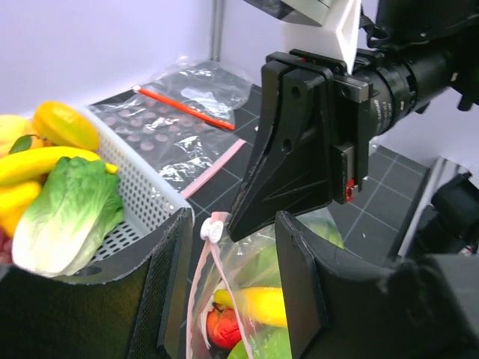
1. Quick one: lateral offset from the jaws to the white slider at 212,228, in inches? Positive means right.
-0.6
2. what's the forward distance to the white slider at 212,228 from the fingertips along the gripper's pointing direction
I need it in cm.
2.1
